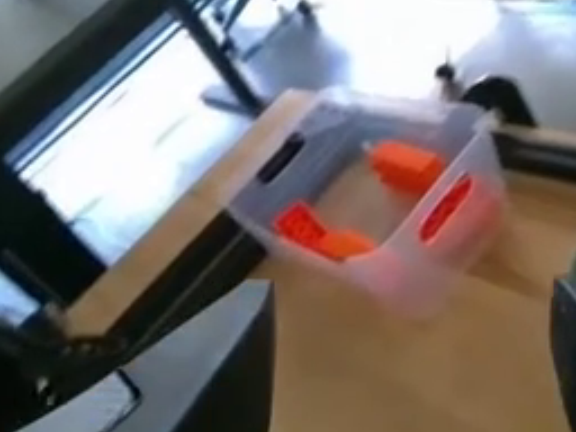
Of the spot at pixel (163, 163) and the spot at pixel (190, 73), the one nearer the lens is the spot at pixel (163, 163).
In camera coordinates, the spot at pixel (156, 262) has a depth of 2.3 feet.
Checking the spot at pixel (52, 3) against the spot at pixel (500, 43), the one with less depth is the spot at pixel (52, 3).
From the look of it, the spot at pixel (91, 192) is 10.1 feet from the camera.
The spot at pixel (300, 131) lies at roughly 2.2 feet from the camera.
In the real scene, the spot at pixel (91, 192) and the spot at pixel (52, 3) are separated by 6.6 feet, point to point.
The distance of the spot at pixel (190, 73) from the spot at pixel (163, 163) is about 2.3 feet.
